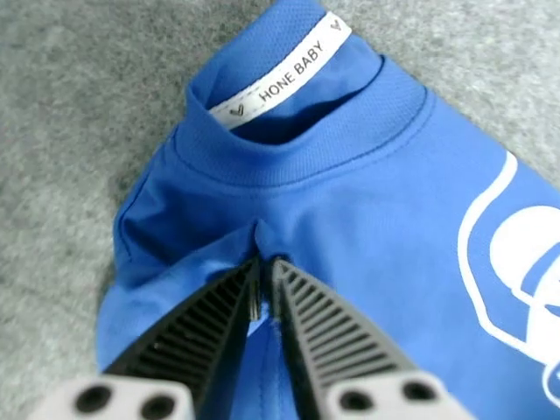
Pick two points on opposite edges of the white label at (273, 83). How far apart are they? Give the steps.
Actual size ≈ 5.5 cm
Opposite edges: (223, 125), (345, 24)
Size in the image = sqrt((345 - 223)^2 + (125 - 24)^2) = 158 px
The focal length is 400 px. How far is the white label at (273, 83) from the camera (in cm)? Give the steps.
Distance from the camera = focal length * actual size / size in the image = 400 * 5.5 / 158 = 13.9 cm
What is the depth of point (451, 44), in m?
0.170
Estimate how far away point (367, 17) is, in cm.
16.5
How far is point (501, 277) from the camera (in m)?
0.164
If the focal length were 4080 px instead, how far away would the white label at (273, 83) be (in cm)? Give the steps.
Distance from the camera = focal length * actual size / size in the image = 4080 * 5.5 / 158 = 142.0 cm
